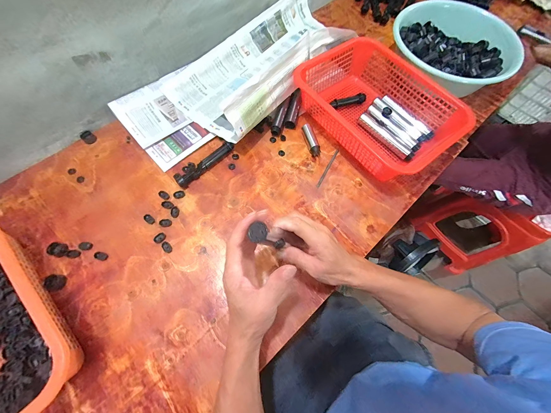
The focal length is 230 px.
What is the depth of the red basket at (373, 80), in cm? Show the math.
Endpoints: (319, 54), (432, 162)
Real size ≈ 35.7 cm
Size in the image = √((432 - 319)² + (162 - 54)²) = 156 px
Depth = focal length × real size / size in the image = 230 × 35.7 / 156 = 52.6 cm
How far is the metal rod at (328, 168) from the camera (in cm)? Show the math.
Endpoints: (338, 149), (316, 187)
Real size ≈ 9.8 cm
Size in the image = √((338 - 316)² + (187 - 149)²) = 44 px
Depth = focal length × real size / size in the image = 230 × 9.8 / 44 = 51.2 cm
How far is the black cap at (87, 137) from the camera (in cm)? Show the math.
Endpoints: (82, 132), (94, 143)
Real size ≈ 3.7 cm
Size in the image = √((94 - 82)² + (143 - 132)²) = 16 px
Depth = focal length × real size / size in the image = 230 × 3.7 / 16 = 53.2 cm
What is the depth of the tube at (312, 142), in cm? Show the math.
Endpoints: (305, 124), (317, 156)
Real size ≈ 8.1 cm
Size in the image = √((317 - 305)² + (156 - 124)²) = 34 px
Depth = focal length × real size / size in the image = 230 × 8.1 / 34 = 54.8 cm
